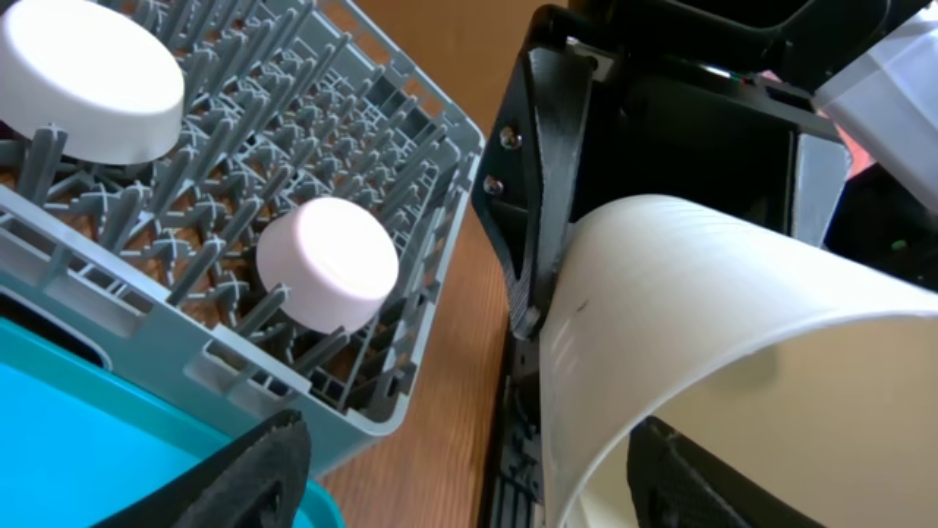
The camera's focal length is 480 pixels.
Is the fingertip distance to the teal tray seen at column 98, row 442 shorter than 20 cm? Answer yes or no. no
